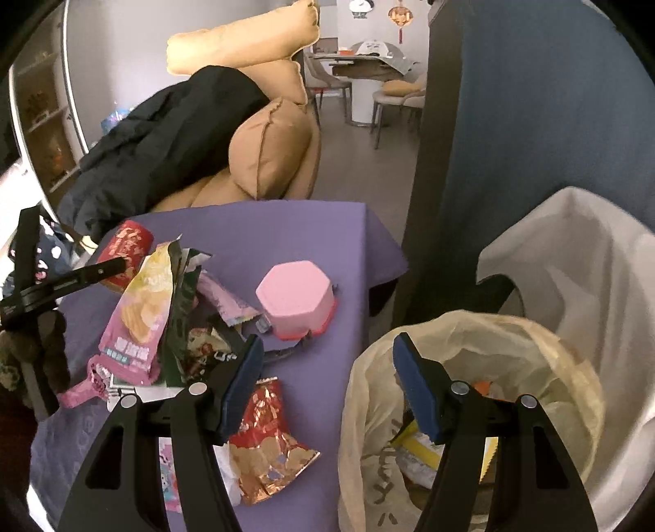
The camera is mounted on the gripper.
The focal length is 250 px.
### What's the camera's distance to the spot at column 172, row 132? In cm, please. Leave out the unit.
44.0

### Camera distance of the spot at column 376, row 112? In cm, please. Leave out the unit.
193.3

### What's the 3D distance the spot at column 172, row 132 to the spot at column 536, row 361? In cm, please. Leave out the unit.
75.3

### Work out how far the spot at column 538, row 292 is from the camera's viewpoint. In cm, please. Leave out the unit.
25.1

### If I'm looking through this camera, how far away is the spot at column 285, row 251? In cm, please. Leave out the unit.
29.0

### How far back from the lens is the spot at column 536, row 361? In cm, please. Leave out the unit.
17.6

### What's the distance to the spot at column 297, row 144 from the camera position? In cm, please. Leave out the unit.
41.9

